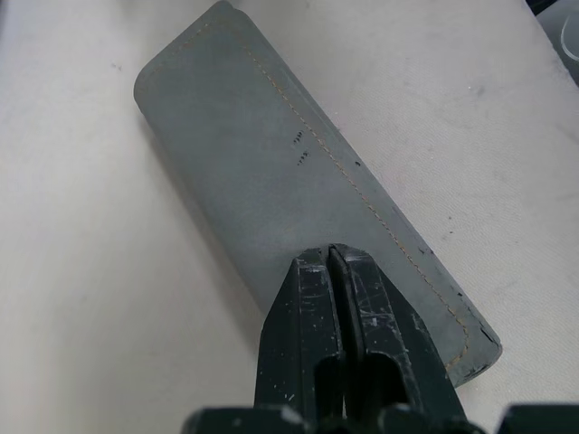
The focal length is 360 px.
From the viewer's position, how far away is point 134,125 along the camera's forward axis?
16.6cm

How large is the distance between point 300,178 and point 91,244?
10.4cm

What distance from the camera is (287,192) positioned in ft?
0.363

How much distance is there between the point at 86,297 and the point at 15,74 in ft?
0.438

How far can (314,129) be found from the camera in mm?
114

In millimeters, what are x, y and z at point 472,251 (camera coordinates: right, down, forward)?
(59, 11, 114)

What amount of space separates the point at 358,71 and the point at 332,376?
0.115 metres

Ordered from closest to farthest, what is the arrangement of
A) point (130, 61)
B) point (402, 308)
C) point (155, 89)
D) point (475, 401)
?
point (402, 308), point (475, 401), point (155, 89), point (130, 61)

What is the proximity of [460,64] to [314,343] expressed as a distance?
0.117 meters

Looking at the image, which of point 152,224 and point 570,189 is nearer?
point 570,189

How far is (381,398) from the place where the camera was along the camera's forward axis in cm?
6.0

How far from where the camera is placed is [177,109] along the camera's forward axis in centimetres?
13.0

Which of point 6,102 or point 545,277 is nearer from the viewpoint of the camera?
point 545,277

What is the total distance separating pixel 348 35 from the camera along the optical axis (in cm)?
14.1

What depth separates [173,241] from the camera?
5.76 inches

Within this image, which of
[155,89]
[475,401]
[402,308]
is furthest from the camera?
[155,89]

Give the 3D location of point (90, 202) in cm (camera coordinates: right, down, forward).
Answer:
(-9.1, -0.8, 16.1)

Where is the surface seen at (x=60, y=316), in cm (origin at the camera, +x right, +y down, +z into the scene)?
(-9.9, 4.2, 15.3)

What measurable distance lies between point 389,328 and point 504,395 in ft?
0.222

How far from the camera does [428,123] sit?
0.126 m

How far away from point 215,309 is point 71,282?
0.071 metres

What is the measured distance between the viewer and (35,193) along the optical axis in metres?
0.170

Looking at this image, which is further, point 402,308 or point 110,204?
point 110,204
